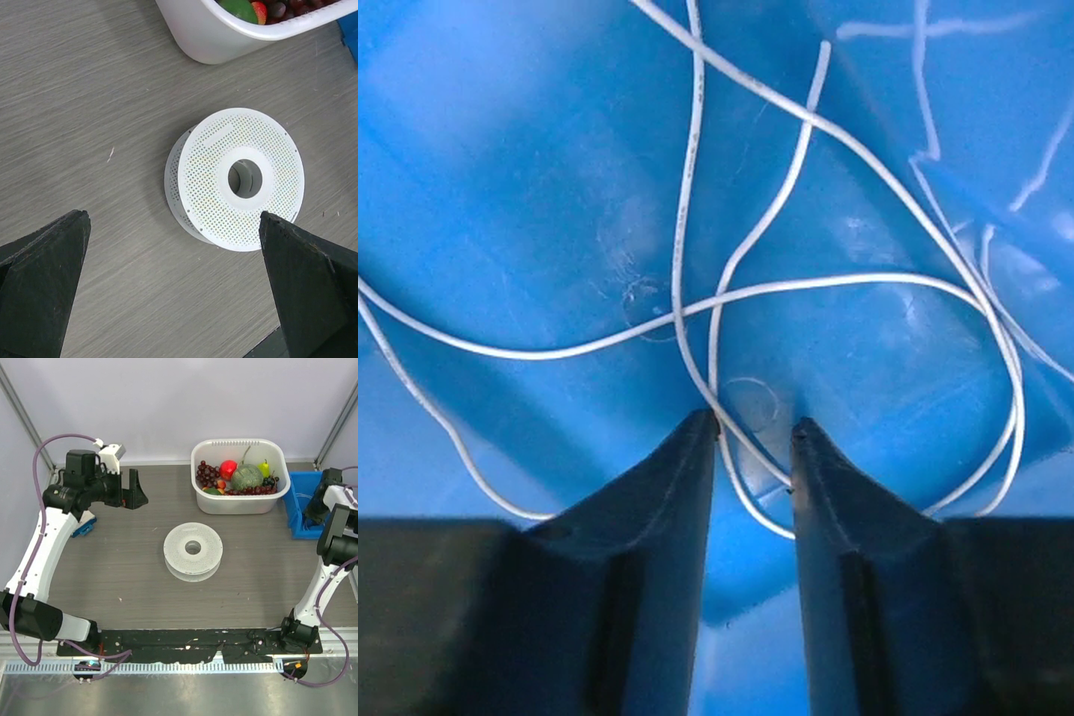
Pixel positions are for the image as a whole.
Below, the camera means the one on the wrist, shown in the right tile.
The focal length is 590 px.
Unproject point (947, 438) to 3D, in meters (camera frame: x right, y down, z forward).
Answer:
(0.061, 0.021, 0.148)

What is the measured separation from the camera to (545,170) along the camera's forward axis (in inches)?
5.02

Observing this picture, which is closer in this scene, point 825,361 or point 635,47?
point 635,47

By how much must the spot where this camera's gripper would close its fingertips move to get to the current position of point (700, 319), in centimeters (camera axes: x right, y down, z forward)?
(-1.3, -2.7, -0.9)

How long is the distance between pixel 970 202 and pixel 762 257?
0.047m

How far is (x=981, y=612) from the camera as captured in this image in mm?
31

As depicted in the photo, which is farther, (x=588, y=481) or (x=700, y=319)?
(x=588, y=481)

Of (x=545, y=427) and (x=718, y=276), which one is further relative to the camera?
(x=545, y=427)

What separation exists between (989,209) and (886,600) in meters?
0.103

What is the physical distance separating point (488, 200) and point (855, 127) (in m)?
0.081

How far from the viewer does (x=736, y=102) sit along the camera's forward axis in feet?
0.387

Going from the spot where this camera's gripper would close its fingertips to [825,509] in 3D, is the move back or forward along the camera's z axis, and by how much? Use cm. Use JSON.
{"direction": "back", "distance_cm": 6.3}

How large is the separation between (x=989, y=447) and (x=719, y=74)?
11.2 centimetres

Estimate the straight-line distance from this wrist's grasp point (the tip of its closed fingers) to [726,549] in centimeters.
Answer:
4.6

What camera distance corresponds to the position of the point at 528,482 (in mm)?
170

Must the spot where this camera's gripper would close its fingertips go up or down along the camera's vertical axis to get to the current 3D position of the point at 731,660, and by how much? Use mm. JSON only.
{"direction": "down", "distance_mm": 87}

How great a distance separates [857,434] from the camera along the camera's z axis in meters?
0.151

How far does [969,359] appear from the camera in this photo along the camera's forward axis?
0.138m

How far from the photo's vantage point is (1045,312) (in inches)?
5.15

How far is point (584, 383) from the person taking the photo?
0.498ft

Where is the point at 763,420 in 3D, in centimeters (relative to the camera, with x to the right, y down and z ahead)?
(1.3, 1.6, 15.1)

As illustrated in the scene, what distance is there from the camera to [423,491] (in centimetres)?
17.7

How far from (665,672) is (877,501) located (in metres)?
0.038

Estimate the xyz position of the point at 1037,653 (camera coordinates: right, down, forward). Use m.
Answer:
(0.017, 0.016, 0.029)

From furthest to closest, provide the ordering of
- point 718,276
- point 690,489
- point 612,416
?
point 612,416, point 718,276, point 690,489

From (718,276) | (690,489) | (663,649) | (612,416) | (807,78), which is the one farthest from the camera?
(612,416)
